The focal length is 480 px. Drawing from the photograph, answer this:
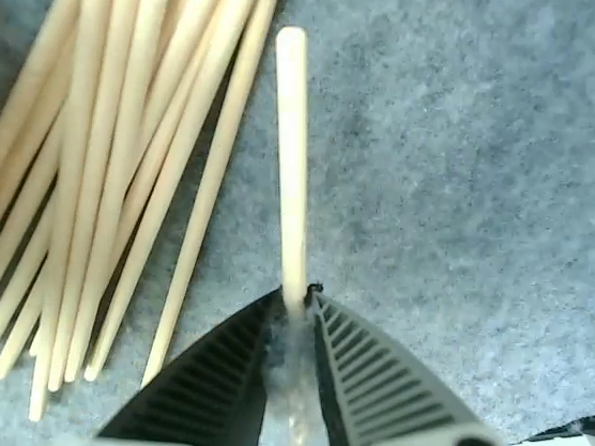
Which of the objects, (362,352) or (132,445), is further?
(362,352)

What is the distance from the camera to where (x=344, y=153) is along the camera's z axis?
143 millimetres

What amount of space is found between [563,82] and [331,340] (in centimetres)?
9.5

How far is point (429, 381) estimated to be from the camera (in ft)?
0.305

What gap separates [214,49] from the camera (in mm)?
124

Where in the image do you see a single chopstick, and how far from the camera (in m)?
[290,157], 0.114 m

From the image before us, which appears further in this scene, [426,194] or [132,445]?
[426,194]

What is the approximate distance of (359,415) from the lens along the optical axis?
0.087 m

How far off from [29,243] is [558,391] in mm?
216

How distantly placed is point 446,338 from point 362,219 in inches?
2.66

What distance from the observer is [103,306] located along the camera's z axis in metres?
0.176

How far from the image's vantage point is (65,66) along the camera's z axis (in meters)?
0.128

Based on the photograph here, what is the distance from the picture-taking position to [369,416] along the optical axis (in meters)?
0.087

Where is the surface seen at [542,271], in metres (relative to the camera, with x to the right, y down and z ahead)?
(0.087, 0.017, 0.169)

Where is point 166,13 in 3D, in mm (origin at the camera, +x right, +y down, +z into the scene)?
(-32, -51, 121)

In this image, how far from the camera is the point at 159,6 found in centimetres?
11.9

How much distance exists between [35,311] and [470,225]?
15.3 cm

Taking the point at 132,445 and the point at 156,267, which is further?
the point at 156,267
